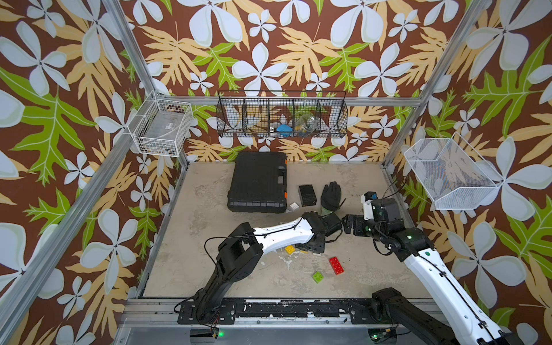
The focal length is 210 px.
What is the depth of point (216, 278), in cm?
56.2
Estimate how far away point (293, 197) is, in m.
1.087
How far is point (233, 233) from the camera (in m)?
0.529
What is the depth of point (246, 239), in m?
0.549
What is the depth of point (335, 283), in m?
0.824
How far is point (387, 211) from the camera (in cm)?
56.0
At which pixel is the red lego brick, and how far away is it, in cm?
(337, 267), 84.5 cm
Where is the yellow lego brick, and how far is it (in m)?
(290, 249), 0.888 m
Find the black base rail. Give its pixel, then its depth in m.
(358, 311), 0.752 m
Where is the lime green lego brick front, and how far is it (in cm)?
(317, 277), 81.9 cm
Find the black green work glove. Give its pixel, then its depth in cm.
(330, 195), 107.1 cm
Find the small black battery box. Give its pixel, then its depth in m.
(308, 197), 1.018 m
